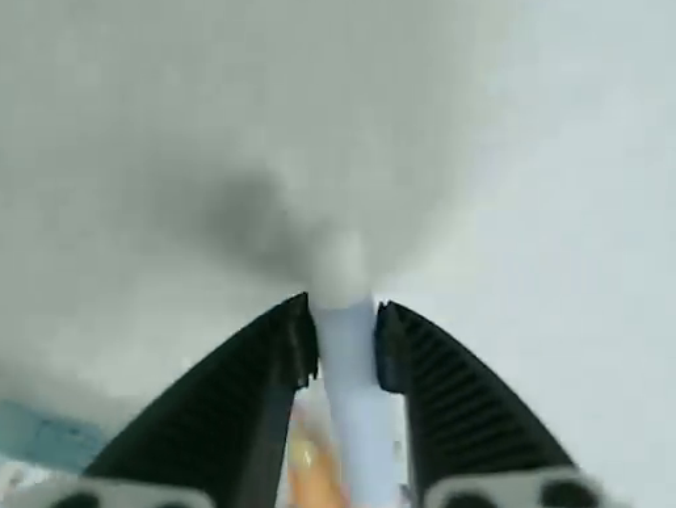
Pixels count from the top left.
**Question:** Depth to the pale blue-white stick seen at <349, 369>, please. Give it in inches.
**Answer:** 5.1

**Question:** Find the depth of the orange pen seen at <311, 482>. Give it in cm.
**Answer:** 13.7

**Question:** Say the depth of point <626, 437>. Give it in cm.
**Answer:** 16.6

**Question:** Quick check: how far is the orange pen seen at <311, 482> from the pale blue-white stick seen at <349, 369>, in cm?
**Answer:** 2.9

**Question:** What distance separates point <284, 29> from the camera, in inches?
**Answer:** 4.2

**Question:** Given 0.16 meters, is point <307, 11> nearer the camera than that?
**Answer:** Yep

